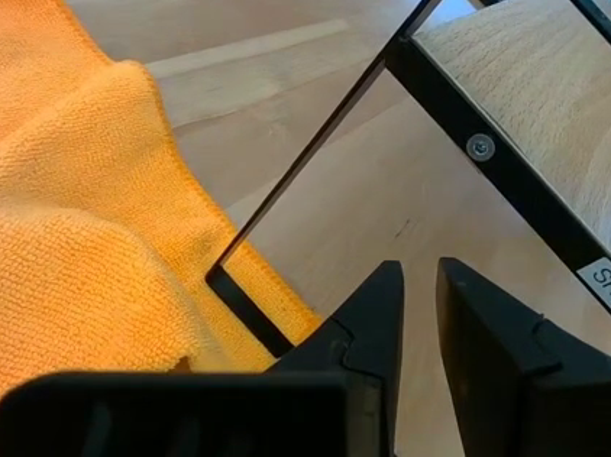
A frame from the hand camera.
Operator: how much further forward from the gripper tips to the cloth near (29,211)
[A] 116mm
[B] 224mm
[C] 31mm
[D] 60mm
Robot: D
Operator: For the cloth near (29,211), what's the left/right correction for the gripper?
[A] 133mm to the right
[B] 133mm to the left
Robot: B
